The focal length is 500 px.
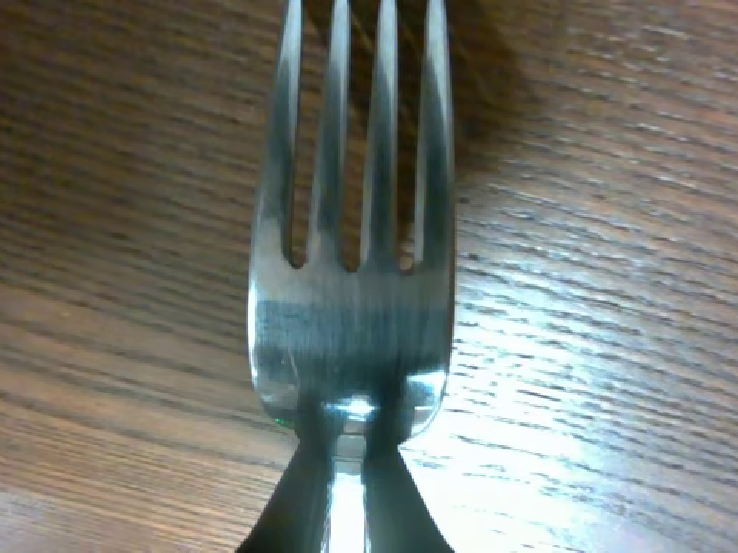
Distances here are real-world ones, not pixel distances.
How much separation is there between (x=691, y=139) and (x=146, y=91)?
7.4cm

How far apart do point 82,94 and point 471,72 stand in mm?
54

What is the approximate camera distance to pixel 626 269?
0.08 meters

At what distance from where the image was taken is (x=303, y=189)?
2.99 inches

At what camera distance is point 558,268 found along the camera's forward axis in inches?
3.06

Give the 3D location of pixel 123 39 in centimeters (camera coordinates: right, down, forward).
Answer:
(-3.3, -3.2, 6.5)

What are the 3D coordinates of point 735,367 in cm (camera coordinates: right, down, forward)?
(6.0, 1.5, 8.5)

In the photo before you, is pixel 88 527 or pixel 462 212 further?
pixel 88 527

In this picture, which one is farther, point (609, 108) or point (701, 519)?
point (701, 519)

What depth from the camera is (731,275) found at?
0.254 ft

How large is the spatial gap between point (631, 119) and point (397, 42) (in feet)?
0.11

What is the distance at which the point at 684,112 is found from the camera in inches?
2.62

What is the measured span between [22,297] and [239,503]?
6.0 centimetres

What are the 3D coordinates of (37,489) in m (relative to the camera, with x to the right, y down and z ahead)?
(-0.074, 0.048, 0.107)

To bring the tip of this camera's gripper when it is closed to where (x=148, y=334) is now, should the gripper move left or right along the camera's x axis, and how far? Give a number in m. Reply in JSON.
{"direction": "left", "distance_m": 0.034}

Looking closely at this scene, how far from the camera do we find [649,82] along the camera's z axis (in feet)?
0.21

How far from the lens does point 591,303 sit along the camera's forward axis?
8.0 cm

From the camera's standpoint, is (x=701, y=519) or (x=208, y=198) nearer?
(x=208, y=198)

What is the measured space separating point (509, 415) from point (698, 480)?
40 millimetres

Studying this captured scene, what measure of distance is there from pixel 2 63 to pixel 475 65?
2.57 inches

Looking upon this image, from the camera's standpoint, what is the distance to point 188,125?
0.07 meters

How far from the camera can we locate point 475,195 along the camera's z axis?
0.07 meters

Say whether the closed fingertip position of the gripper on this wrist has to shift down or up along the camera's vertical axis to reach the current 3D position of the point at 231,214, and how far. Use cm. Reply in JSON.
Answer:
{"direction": "up", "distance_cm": 4.4}

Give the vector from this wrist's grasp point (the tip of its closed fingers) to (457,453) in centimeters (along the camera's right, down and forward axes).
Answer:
(2.2, -0.1, 0.1)

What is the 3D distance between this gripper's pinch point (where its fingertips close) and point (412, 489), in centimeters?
2.6
